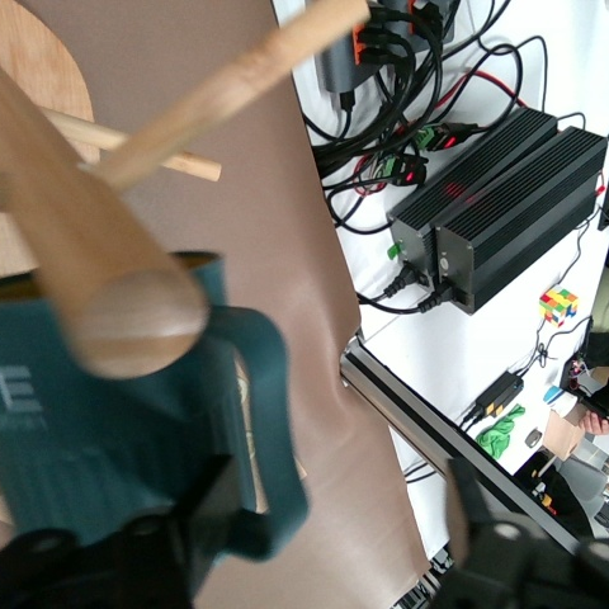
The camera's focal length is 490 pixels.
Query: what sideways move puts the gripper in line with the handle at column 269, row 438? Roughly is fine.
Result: Looks like 2 cm left.
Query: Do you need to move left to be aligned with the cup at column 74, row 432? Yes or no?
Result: Yes
